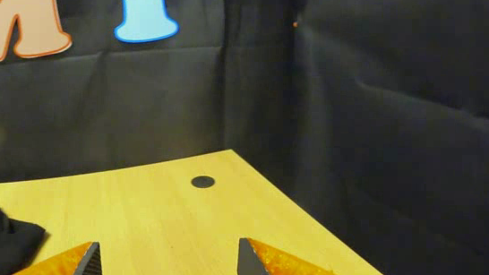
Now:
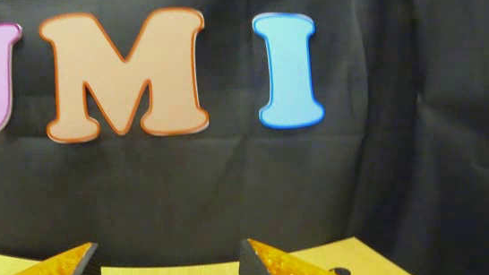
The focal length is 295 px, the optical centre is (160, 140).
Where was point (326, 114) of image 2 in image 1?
[180, 28]
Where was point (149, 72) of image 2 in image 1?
[17, 8]
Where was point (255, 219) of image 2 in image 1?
[124, 124]
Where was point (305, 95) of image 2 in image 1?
[159, 13]
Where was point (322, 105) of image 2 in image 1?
[176, 21]
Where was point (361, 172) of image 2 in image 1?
[226, 81]
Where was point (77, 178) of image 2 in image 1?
out of view
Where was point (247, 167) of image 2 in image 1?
[108, 80]
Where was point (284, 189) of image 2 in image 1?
[145, 97]
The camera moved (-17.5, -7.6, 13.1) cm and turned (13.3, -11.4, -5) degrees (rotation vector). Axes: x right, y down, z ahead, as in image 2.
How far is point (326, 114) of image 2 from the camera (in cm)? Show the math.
Same point in image 1: (180, 28)
Lens distortion: too large to triangulate
Depth ≈ 62.7 cm
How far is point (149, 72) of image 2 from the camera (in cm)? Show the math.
Same point in image 1: (17, 8)
Lens distortion: too large to triangulate
Depth ≈ 62.0 cm
